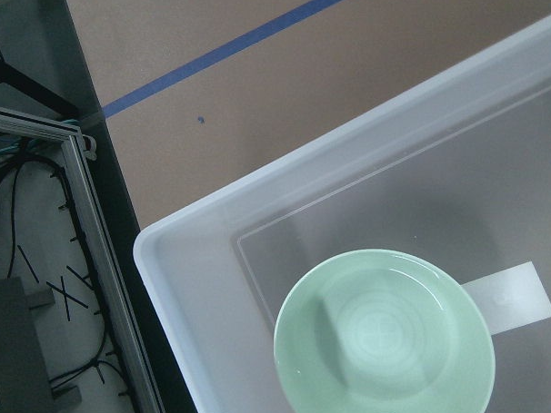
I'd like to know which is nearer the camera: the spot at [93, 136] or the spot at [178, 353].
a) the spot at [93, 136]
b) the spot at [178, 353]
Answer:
b
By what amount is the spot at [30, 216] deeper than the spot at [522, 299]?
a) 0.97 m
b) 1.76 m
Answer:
a
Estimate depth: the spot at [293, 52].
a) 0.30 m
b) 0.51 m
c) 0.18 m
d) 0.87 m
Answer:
a
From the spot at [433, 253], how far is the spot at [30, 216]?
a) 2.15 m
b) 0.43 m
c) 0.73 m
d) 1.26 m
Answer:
d
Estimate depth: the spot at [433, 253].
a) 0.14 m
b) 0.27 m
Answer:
b
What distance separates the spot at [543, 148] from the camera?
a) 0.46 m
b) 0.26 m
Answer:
b
